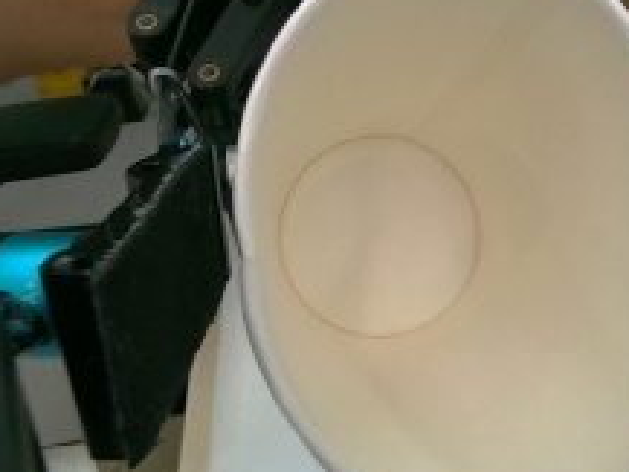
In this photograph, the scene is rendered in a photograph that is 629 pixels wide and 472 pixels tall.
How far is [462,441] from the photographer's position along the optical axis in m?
0.107

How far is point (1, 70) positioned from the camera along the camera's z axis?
0.349m

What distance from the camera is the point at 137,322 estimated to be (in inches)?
3.06

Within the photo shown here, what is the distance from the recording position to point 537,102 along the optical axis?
119 mm

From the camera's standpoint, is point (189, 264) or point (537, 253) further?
point (537, 253)

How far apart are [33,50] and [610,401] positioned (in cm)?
32.7

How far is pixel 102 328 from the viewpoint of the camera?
0.071 meters

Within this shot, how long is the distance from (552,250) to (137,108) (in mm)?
2198

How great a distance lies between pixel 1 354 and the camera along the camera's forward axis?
0.068 metres

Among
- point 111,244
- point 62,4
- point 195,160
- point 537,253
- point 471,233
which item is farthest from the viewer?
point 62,4

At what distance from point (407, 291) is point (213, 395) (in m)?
0.165

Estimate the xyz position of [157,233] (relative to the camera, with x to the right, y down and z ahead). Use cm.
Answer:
(-1.9, 0.0, 8.3)

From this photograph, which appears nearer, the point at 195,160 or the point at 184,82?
the point at 195,160

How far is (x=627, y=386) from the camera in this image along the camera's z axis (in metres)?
0.096

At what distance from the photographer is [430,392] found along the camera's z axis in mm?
126

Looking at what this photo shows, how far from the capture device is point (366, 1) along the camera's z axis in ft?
0.321

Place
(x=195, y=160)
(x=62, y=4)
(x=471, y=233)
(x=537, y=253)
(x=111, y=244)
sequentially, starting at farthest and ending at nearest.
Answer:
1. (x=62, y=4)
2. (x=471, y=233)
3. (x=537, y=253)
4. (x=195, y=160)
5. (x=111, y=244)

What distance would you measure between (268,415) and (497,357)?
0.175 meters

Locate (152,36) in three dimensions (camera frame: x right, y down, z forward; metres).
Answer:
(-0.037, -0.047, 0.151)

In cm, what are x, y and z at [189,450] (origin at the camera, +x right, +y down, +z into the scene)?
(-5.1, 9.0, 27.7)

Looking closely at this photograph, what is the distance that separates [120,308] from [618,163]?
0.275 ft

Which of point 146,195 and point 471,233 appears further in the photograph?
point 471,233

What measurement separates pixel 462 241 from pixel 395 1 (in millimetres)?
74
